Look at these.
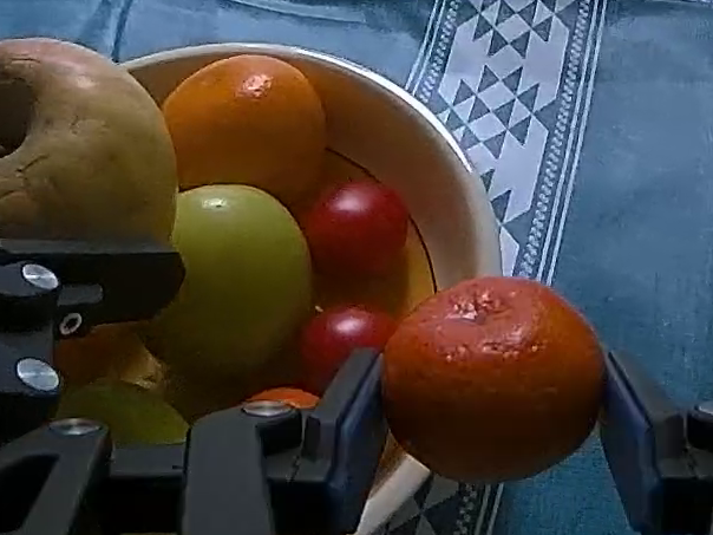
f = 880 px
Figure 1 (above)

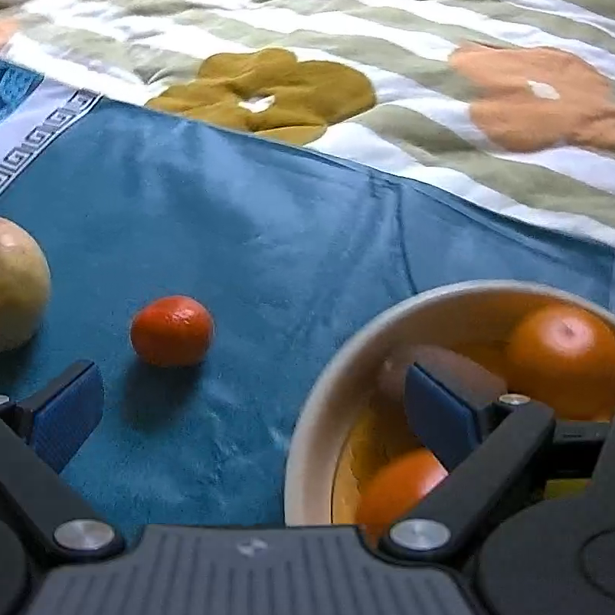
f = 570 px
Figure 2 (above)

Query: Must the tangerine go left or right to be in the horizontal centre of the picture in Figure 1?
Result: left
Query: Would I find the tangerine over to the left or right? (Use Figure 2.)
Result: left
